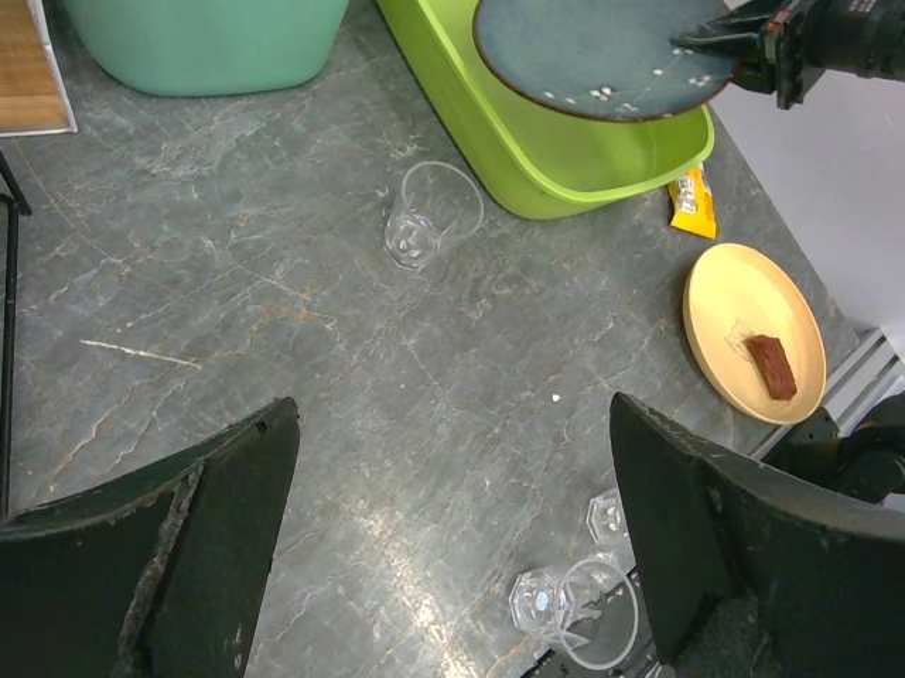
Input: Relative to the gripper, how far over to the left or right is the green tub @ (x=167, y=48)? Report lengths in centimeters. No need to be exact.
Output: left 19 centimetres
Input: Distance from the jaw tips to the green tub @ (x=167, y=48) along the approach axis? Report lengths in centimeters. No need to be exact.
Output: approximately 30 centimetres
